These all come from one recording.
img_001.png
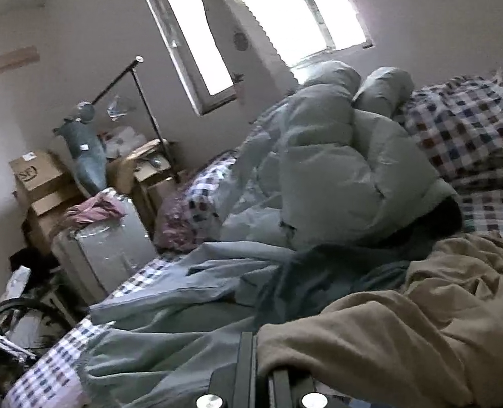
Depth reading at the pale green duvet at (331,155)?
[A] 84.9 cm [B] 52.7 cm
B
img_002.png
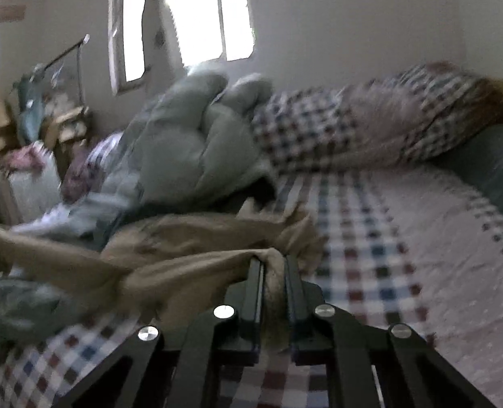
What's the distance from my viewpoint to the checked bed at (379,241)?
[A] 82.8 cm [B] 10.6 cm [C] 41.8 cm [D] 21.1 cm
C
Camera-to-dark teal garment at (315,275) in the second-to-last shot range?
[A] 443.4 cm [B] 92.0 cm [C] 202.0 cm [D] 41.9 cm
D
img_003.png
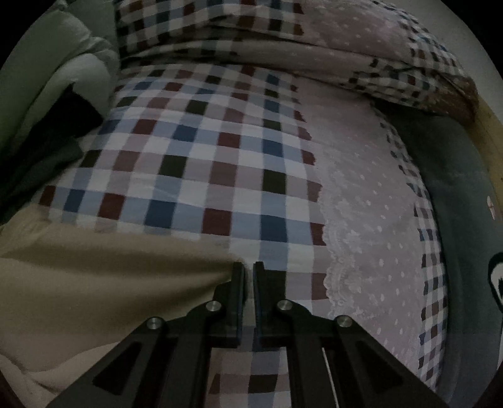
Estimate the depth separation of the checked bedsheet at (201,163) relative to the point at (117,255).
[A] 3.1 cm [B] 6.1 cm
B
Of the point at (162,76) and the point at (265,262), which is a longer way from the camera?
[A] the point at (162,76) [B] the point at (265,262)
A
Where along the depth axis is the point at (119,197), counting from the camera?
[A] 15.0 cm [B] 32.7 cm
A
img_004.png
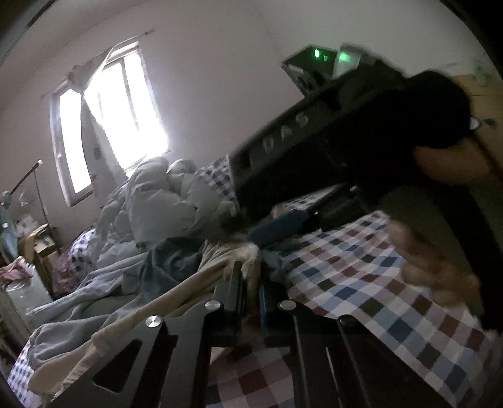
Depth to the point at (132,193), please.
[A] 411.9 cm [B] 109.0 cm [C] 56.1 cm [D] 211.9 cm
C
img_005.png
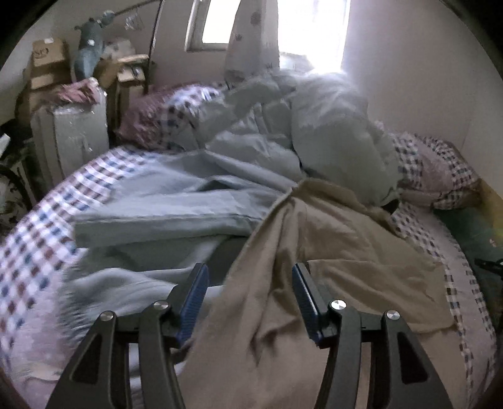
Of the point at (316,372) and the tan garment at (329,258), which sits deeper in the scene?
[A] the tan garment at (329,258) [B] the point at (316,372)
A
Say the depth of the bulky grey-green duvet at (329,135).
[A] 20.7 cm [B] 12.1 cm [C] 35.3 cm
C
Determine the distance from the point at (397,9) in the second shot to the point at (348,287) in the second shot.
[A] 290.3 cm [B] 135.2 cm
B
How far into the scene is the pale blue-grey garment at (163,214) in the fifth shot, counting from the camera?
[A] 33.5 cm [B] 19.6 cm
B
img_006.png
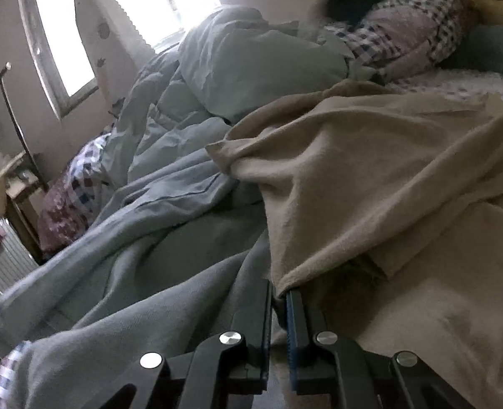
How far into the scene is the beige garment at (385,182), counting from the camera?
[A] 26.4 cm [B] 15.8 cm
B
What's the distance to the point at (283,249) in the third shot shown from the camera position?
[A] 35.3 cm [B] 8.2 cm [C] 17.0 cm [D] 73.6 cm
C
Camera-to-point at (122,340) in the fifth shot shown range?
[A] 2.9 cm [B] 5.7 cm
B
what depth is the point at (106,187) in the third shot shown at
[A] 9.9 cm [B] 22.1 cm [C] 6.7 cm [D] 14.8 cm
D
